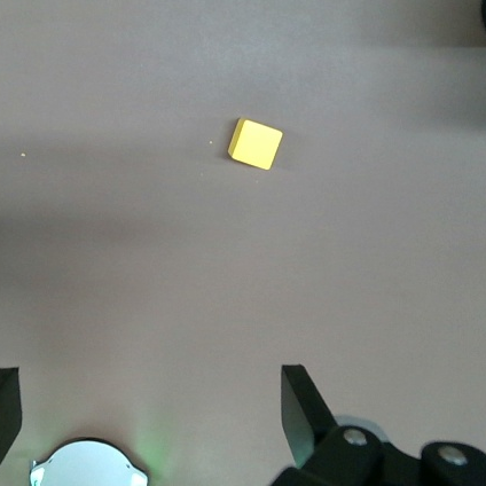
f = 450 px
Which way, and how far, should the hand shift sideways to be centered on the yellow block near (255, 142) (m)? right 0.105
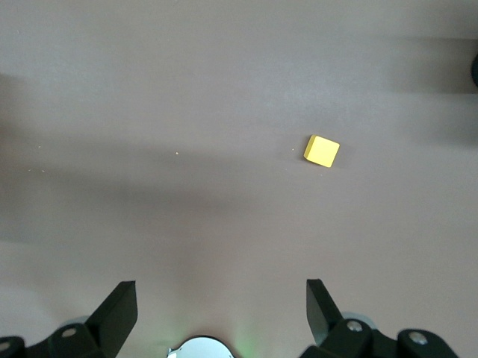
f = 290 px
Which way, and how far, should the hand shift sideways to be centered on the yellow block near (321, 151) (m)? right 0.171
